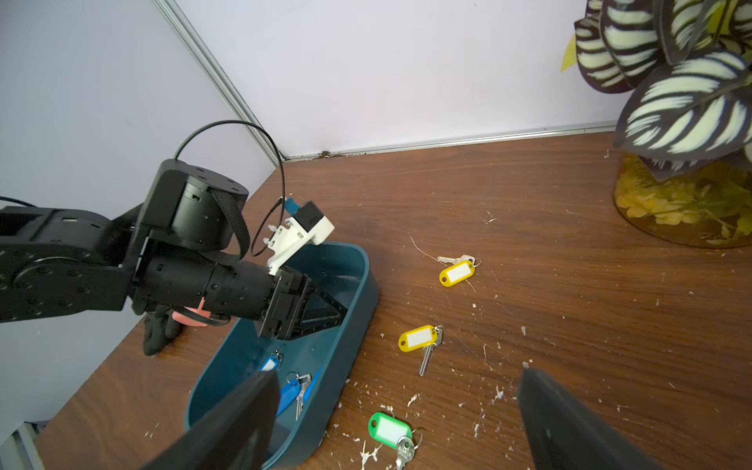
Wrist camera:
In the photo, the yellow tag at (460,271) is found to the right of the gripper.
Measured sideways from the fingers, the position of the green-tagged key at (387,428) is 7 mm left.
Only counting the approach direction, the potted plant at (669,51) is forward of the fingertip plane by 101 mm.
In the wrist camera view, aligning the jaws with the potted plant at (669,51) takes a move of 140 mm right and 108 mm up.
Along the gripper's pointing direction, the yellow tag at (460,271) lies ahead of the fingertips by 239 mm.
Moving straight along its axis, the tool tip reaches the level of the green-tagged key at (387,428) after 100 mm.
